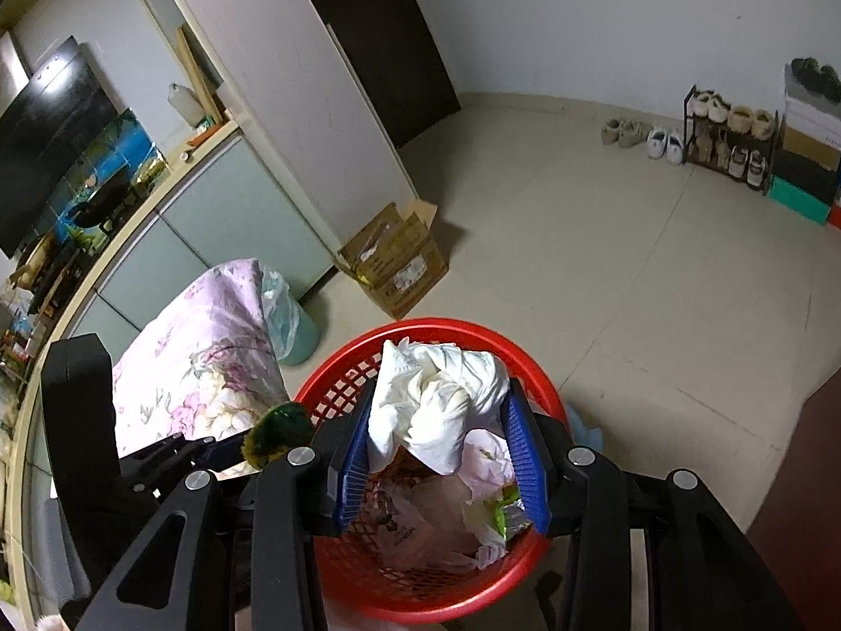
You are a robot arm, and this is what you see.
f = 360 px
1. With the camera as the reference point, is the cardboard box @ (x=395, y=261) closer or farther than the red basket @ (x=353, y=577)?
farther
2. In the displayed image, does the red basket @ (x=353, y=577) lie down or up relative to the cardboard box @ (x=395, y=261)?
down
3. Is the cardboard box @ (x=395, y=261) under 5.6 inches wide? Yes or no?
no
